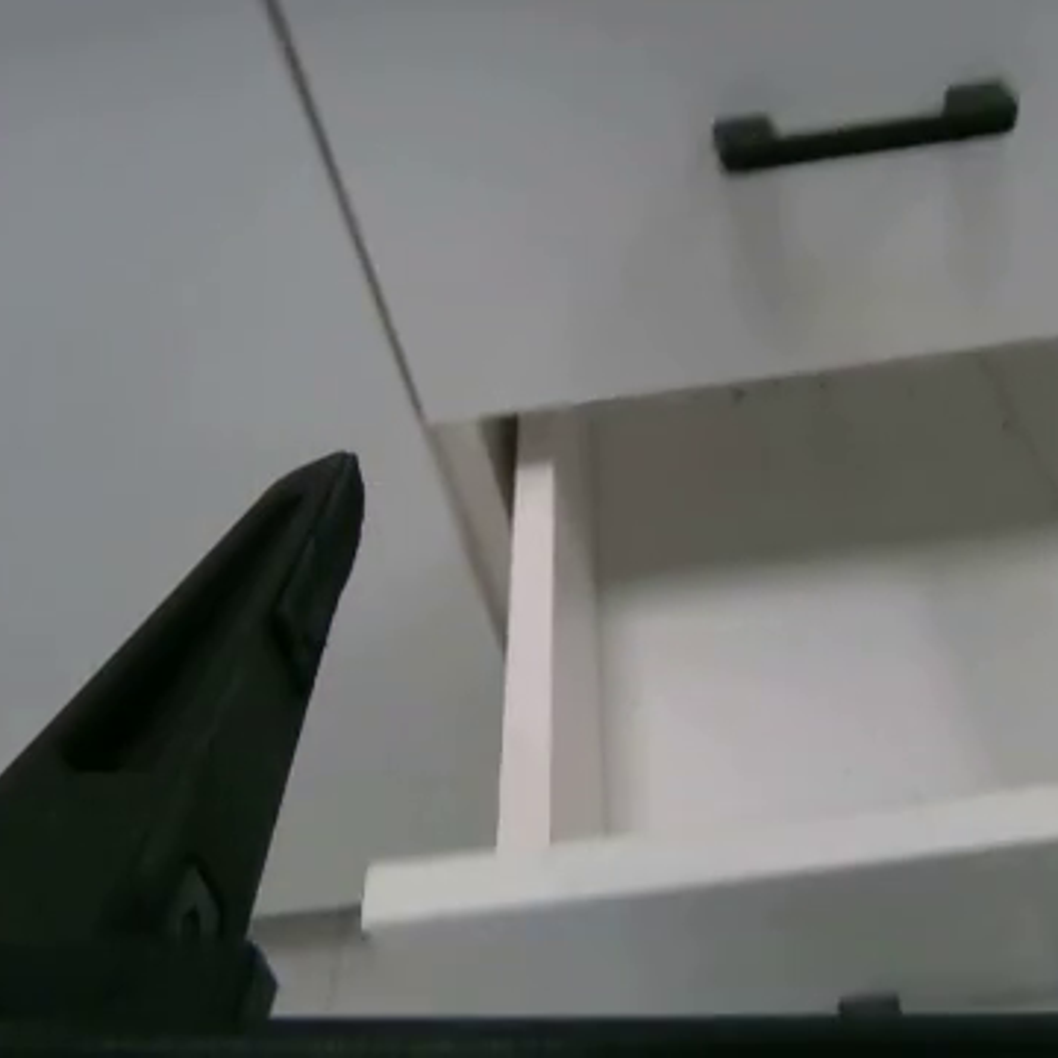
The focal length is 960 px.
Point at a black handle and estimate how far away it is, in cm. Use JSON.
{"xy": [862, 130], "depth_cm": 33.0}
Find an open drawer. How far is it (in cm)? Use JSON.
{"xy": [815, 648], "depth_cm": 53.3}
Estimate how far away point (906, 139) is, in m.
0.332
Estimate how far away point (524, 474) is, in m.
0.450
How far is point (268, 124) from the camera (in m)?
0.333
